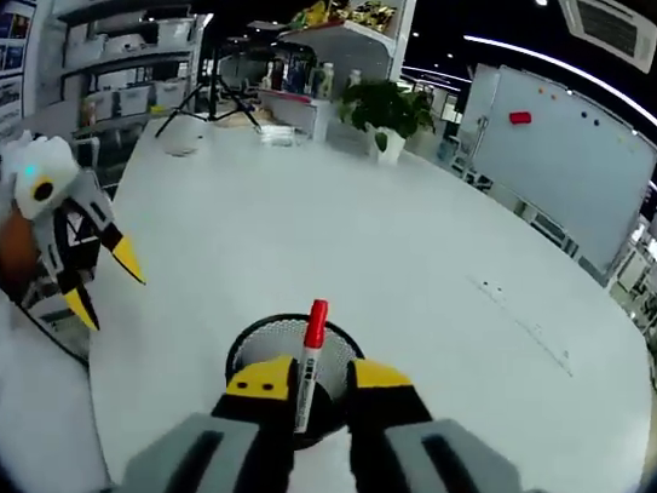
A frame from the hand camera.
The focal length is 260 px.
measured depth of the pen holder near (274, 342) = 16.9 cm
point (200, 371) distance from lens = 20.5 cm
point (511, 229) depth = 64.1 cm
